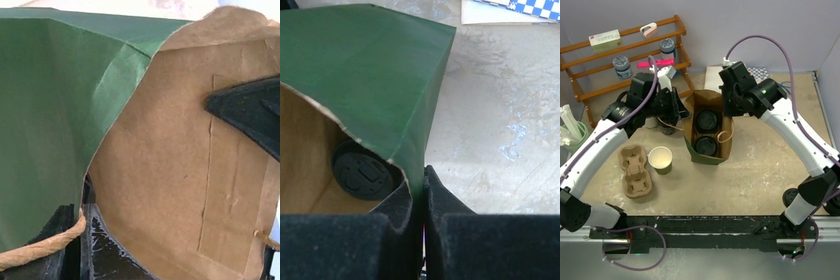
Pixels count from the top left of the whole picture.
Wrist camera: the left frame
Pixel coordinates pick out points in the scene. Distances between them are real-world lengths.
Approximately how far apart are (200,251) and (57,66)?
179 mm

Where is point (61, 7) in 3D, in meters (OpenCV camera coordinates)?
(-0.106, -0.178, 0.451)

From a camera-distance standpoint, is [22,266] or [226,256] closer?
[22,266]

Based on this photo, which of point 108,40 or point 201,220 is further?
point 201,220

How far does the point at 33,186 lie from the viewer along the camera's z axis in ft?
0.546

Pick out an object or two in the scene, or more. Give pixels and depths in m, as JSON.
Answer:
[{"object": "twine handle", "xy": [19, 256], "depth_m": 0.080}]

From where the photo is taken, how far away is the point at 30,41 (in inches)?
5.53

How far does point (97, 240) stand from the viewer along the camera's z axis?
3.82 inches

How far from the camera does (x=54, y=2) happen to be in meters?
0.444

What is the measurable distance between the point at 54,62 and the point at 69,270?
8.1cm

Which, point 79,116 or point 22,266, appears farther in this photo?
point 79,116

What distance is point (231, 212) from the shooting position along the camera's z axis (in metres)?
0.243

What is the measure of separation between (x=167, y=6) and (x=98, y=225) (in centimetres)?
55.5

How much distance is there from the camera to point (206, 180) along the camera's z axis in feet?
0.810

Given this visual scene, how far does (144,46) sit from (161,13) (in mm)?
514

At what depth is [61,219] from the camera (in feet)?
0.383

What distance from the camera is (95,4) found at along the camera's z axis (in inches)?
19.39

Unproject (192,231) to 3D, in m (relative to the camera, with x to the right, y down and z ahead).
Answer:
(0.038, 0.066, 0.249)
